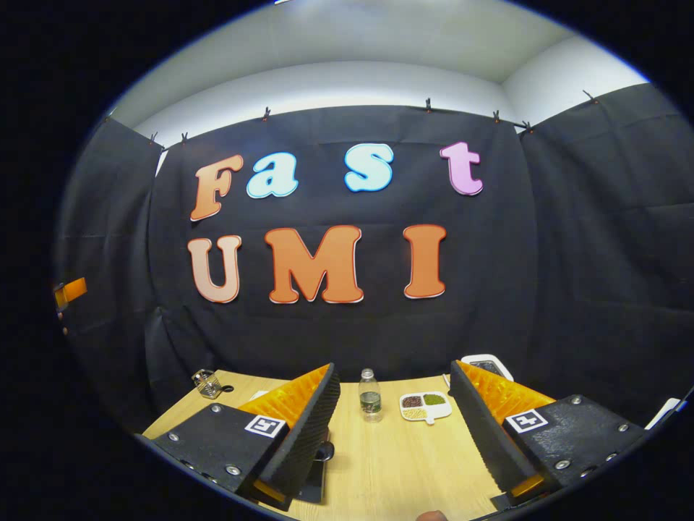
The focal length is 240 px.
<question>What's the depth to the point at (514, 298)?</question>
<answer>about 30.0 inches</answer>
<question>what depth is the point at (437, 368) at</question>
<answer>about 31.1 inches</answer>
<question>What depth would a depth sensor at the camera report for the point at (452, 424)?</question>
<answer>about 16.5 inches</answer>
